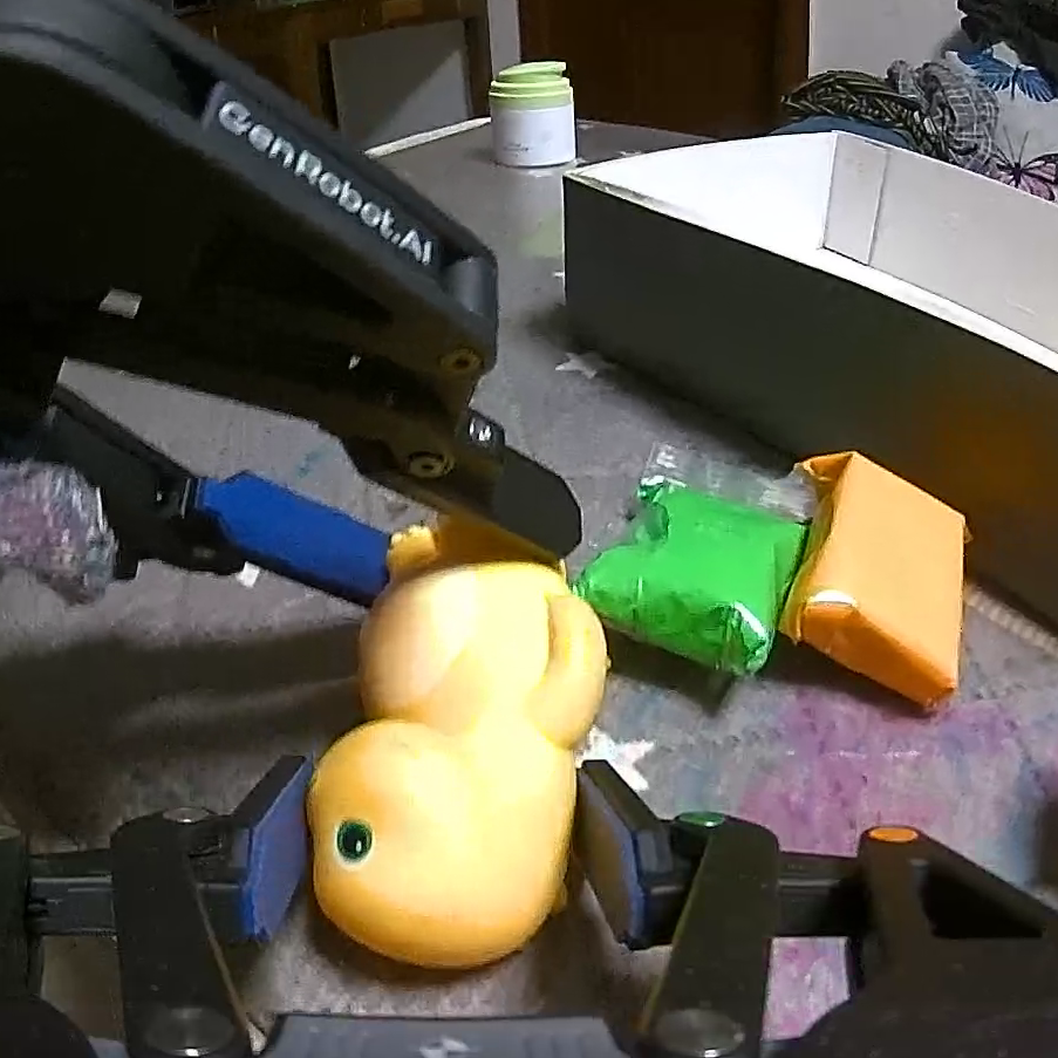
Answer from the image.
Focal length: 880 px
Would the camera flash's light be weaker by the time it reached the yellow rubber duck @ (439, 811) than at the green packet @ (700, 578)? no
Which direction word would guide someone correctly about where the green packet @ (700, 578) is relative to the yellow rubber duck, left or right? right
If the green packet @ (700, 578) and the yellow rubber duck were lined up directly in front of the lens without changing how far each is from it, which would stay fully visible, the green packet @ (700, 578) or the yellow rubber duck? the yellow rubber duck
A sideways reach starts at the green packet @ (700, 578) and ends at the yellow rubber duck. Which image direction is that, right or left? left
